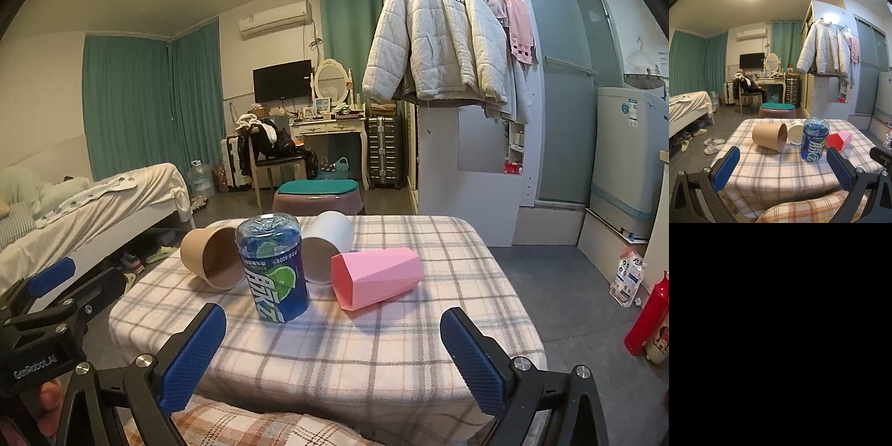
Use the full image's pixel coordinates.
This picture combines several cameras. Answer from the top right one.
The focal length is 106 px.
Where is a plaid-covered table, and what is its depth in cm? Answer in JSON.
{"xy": [779, 171], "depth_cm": 23.9}
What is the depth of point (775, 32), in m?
2.23
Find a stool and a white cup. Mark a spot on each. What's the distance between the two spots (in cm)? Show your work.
Stool: at (777, 110), depth ≈ 87.0 cm
White cup: at (795, 134), depth ≈ 34.4 cm
Gap in the image plane ≈ 14.2 cm
Depth gap = 87.0 - 34.4 = 52.6 cm
Straight-line distance = sqrt(gap in the image plane^2 + depth gap^2) = sqrt(14.2^2 + 52.6^2) = 54.5 cm
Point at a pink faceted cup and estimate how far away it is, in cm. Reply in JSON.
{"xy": [838, 140], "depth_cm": 28.2}
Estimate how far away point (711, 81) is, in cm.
284.3
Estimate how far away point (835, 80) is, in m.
1.39
